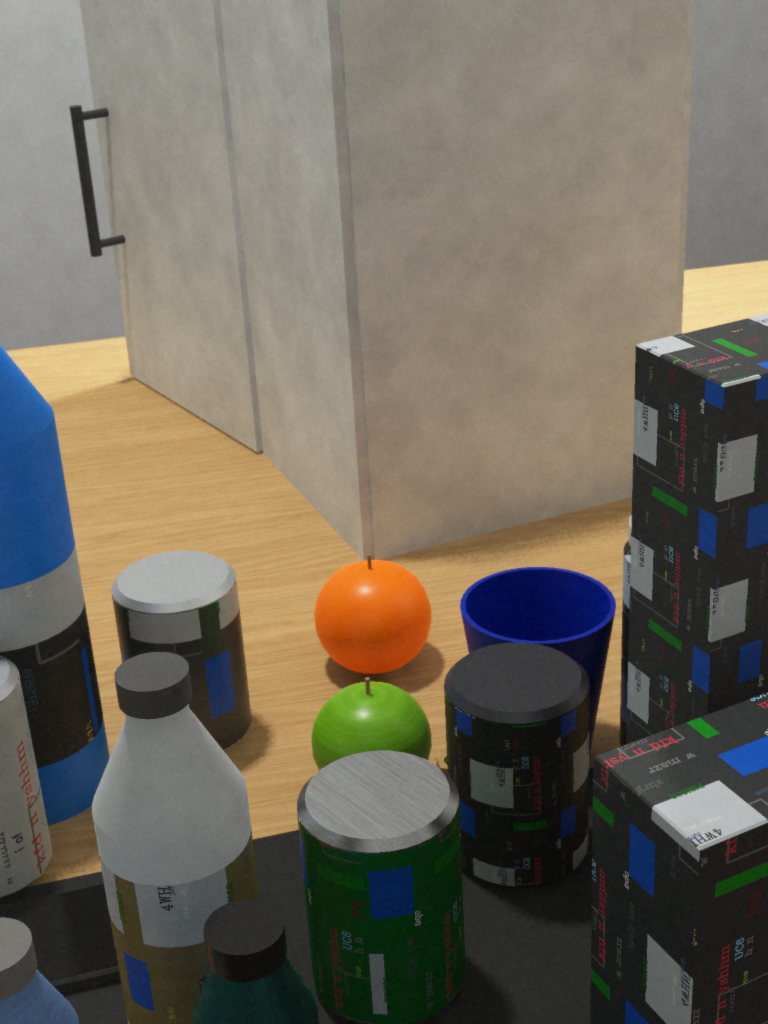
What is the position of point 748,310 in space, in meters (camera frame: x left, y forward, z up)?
(-0.394, 1.589, 0.218)

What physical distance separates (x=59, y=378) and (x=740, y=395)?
1.08 meters

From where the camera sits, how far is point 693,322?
5.128ft

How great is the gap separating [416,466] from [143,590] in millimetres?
299

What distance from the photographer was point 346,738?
0.81 metres

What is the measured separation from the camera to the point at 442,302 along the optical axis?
3.445 feet

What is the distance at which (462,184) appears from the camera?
40.17 inches

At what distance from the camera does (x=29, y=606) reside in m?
0.78

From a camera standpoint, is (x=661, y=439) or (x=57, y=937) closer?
(x=661, y=439)

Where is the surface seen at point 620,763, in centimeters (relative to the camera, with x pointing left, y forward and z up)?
(-8.2, 51.1, -8.8)

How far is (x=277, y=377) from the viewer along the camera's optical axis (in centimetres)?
121.7

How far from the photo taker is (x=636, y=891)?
51.2 cm

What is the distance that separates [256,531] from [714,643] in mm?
633

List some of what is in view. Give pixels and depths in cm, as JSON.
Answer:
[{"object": "bottle", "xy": [168, 839], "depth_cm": 59.0}]

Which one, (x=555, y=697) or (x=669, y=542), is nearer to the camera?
(x=669, y=542)

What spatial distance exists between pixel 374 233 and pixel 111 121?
1.514 feet

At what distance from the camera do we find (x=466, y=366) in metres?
1.08

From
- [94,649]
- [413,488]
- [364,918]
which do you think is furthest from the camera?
[413,488]
